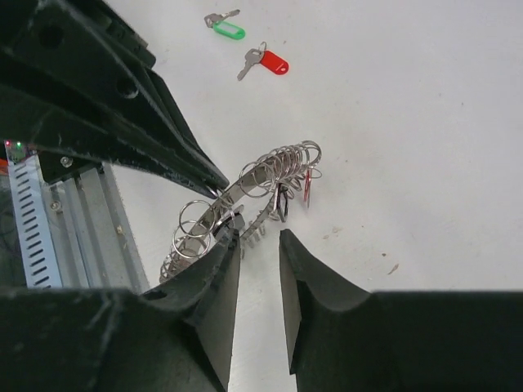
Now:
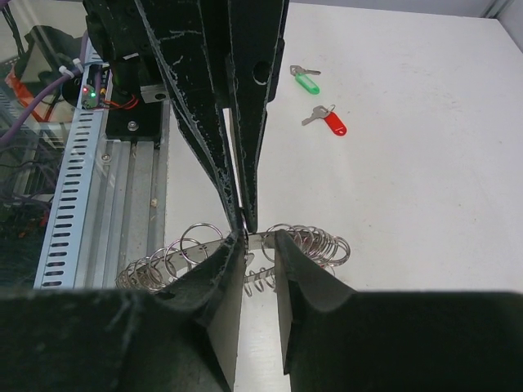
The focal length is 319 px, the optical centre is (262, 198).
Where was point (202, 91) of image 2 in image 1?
moved
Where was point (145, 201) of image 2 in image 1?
[110, 233]
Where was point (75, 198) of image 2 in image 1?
[44, 259]
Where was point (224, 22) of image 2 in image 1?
moved
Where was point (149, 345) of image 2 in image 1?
on the gripper
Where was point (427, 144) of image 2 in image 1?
[384, 39]
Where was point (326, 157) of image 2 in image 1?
[276, 105]
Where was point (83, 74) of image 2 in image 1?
hidden
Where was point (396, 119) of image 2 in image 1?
[340, 26]
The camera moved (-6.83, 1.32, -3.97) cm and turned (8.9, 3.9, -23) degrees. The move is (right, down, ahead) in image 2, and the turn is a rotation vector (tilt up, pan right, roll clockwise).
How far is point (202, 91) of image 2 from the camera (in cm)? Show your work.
Match in image 1: it moved, so can't triangulate
Estimated depth ≈ 13.0 cm
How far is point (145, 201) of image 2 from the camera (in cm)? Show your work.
Match in image 1: (110, 233)
Lens distortion: small
With the camera's turn undone = (110, 233) rotated by (-8.9, -3.9, 23) degrees = (69, 214)
Shift in x = 69 − 145 = -76 px
Pixels from centre = 69 − 262 = -193 px
Depth = (focal length × move right − pixels from centre × move ahead) ÷ shift = (319 × (-6.83) − (-193) × (-3.97)) ÷ (-76) = (-2178.77 − 766.21) ÷ (-76) = -2944.98 ÷ (-76) = 38.7 cm
